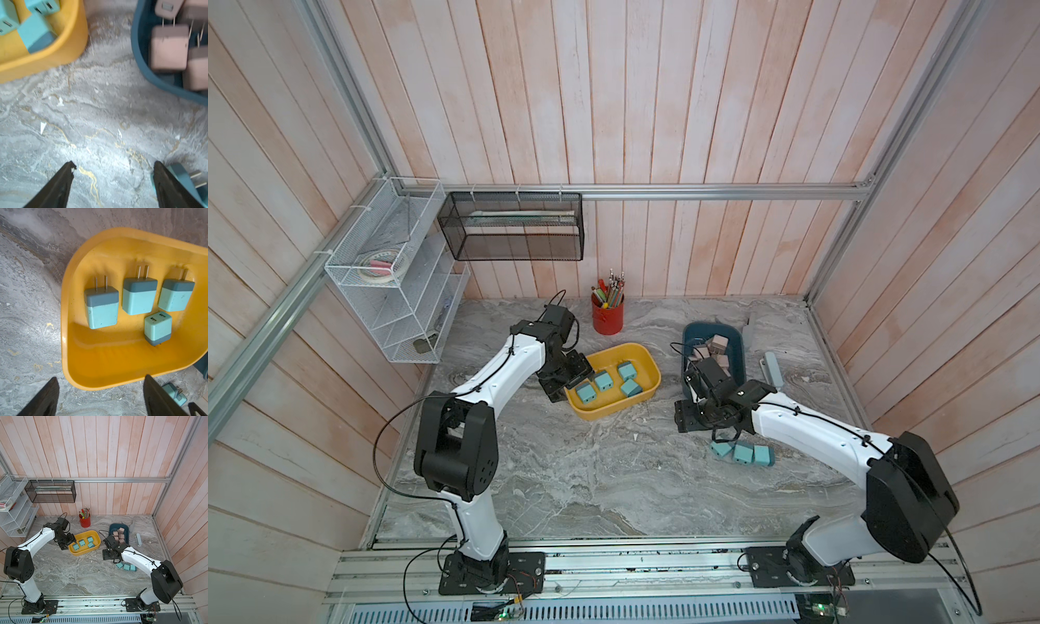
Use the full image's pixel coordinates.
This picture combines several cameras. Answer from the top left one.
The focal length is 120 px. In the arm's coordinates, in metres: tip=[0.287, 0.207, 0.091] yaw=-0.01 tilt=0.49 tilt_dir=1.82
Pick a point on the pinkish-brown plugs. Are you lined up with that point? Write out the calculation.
Pinkish-brown plugs: at (168, 47)
Spot straight below the gripper: (123, 140)
Gap right in the image ~ 0.055 m
Gap up in the image ~ 0.113 m
Image right, in the arm's axes = (cos(yaw), sin(yaw)) = (cos(-0.01), sin(-0.01)) = (1.000, -0.010)
Image up, in the arm's axes = (-sin(yaw), cos(yaw)) = (0.010, 1.000)
Move = gap right * image right + gap up * image up = 0.055 * (1.000, -0.010) + 0.113 * (0.010, 1.000) = (0.056, 0.112) m
New position = tip + move = (0.287, 0.207) + (0.056, 0.112) = (0.343, 0.319) m
Length of the move = sqrt(0.056**2 + 0.112**2) = 0.125 m
Lined up (within 0.02 m)? 0.125 >= 0.02, so no
